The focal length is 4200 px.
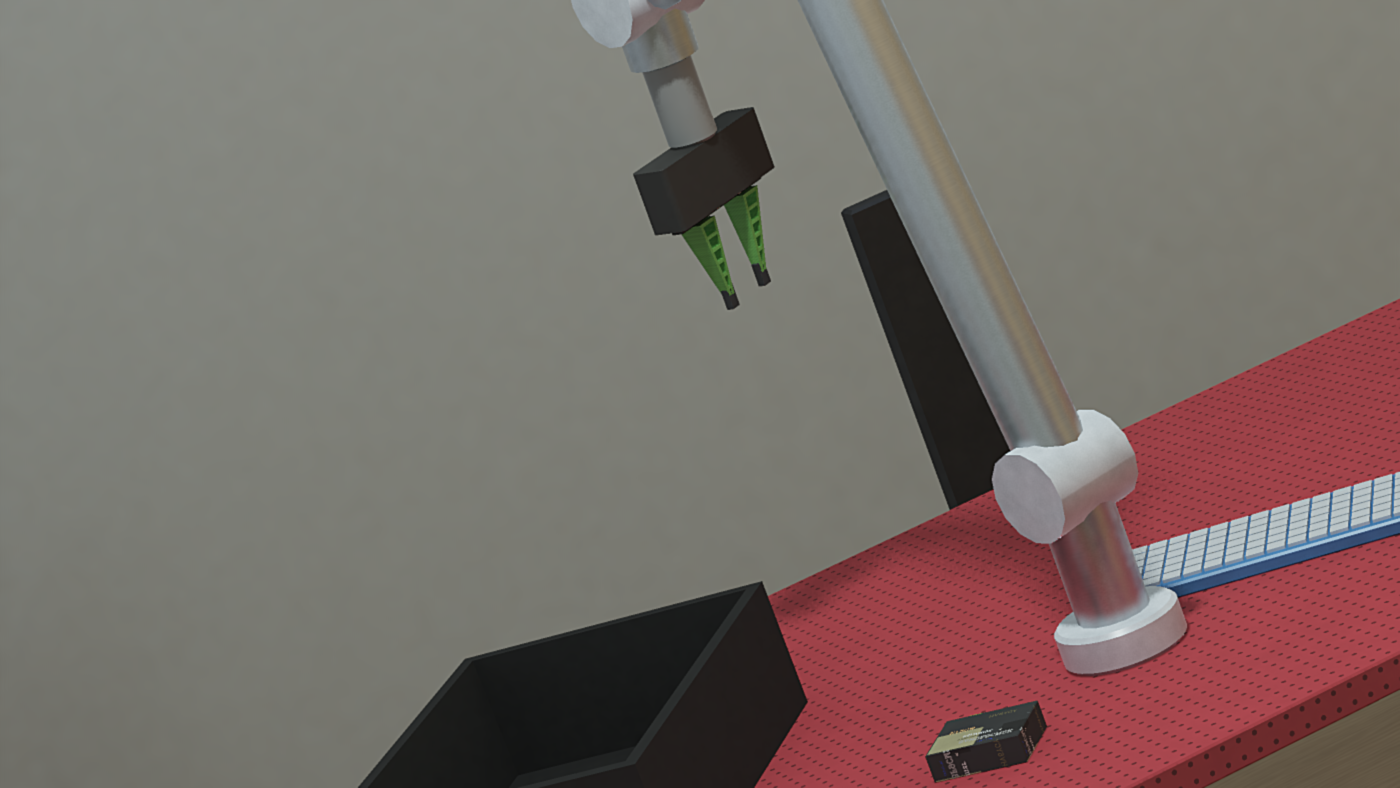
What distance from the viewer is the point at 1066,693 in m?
3.528

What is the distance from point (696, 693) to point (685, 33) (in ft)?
1.940

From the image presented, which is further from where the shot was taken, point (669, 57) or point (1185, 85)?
point (1185, 85)

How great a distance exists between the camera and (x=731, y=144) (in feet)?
12.288

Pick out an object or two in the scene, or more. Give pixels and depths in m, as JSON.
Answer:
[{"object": "box", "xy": [986, 741], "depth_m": 3.408}]

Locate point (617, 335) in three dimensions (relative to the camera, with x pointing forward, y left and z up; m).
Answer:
(5.940, 0.117, 0.083)

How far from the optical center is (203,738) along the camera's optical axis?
6.169 metres

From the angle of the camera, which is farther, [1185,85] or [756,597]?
[1185,85]

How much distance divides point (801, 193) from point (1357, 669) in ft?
8.532

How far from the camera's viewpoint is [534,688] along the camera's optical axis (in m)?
3.812

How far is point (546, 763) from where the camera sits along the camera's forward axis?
3834mm

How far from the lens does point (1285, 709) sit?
3311 mm

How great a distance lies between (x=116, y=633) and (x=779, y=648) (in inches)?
101.81

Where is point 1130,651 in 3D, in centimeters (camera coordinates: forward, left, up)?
(352.4, -36.1, -21.6)

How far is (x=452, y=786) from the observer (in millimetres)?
3716

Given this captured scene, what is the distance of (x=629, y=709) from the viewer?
12.443 ft

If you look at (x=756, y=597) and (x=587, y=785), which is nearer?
(x=587, y=785)

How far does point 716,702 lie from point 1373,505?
602mm
